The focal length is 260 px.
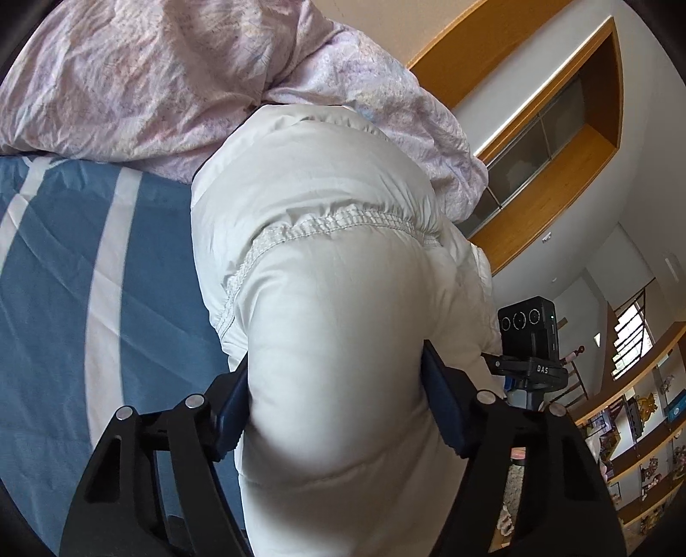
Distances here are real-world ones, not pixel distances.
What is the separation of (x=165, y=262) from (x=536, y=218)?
5.554ft

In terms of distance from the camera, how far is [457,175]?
51.9cm

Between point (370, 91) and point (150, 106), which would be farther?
point (370, 91)

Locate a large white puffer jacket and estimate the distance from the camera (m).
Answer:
[325, 266], 0.096 m

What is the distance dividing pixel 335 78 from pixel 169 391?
396 millimetres

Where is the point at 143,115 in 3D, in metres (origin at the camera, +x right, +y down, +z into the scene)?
(-0.200, -0.163, 0.170)

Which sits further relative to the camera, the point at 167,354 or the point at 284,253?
the point at 167,354

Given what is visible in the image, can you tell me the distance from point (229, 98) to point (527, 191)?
1.668 metres

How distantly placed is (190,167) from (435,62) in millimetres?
487

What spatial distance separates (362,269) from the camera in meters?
0.098

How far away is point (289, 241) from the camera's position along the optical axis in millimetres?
101

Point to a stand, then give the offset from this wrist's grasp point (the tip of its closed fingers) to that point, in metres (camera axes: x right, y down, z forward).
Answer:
(542, 375), offset (0.202, 0.064, 0.064)

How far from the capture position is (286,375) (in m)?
0.084

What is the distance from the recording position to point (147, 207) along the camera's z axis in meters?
0.210

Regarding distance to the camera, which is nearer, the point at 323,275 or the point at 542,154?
the point at 323,275

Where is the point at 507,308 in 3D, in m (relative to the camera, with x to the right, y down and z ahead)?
(0.216, 0.040, 0.296)

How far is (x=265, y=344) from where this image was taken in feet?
0.300

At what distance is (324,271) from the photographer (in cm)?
9.5

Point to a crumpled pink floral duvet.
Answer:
(150, 81)

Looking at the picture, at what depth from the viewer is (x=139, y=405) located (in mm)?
119
